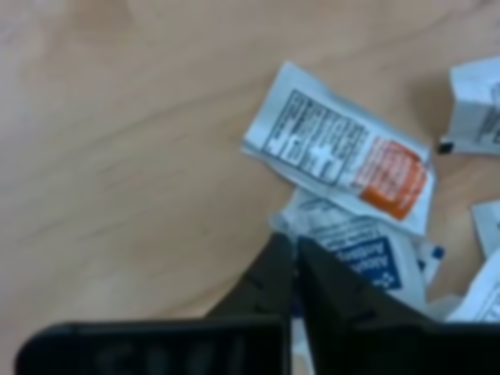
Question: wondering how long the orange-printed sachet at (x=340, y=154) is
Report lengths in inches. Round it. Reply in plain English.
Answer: It's about 2in long.

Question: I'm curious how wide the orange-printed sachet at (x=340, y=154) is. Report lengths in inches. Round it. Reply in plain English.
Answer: Somewhere near 1in.

